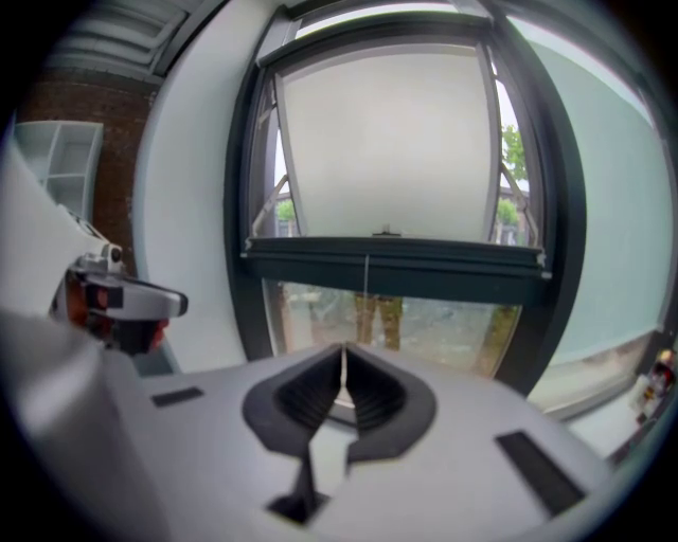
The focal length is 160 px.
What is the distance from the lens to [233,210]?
44.5cm

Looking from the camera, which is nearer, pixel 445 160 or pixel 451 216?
pixel 445 160

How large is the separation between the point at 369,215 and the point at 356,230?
0.282 feet

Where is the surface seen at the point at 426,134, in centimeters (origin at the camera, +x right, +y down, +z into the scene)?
(28.4, -44.7, 41.1)

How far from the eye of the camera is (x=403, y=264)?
1.049ft

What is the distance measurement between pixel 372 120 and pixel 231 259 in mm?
684

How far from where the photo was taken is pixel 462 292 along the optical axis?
0.293 metres

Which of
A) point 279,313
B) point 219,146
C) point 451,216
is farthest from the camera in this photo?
point 279,313

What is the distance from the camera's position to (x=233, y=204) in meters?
0.442

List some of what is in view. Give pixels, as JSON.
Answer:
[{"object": "thin pull cord", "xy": [366, 276]}]

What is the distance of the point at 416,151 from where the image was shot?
0.452 meters

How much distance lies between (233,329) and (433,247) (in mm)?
689

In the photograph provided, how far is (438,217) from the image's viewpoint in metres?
0.537

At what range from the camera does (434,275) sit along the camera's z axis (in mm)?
305

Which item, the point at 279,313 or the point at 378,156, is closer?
the point at 378,156

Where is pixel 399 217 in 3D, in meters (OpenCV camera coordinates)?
(0.224, -0.194, 0.589)

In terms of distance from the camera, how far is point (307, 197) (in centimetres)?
67.9

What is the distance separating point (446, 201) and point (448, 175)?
95 millimetres
